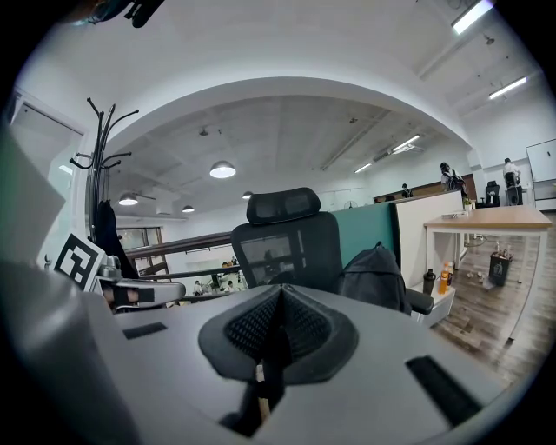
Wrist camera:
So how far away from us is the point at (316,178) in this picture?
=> 18.0 ft.
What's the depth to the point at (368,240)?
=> 2.5 ft.
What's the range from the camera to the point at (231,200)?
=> 16.6 ft.
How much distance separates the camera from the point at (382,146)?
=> 12.4 ft.
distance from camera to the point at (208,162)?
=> 11.1 ft.
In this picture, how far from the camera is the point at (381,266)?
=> 1.0 ft.
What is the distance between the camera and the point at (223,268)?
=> 2.5 ft.
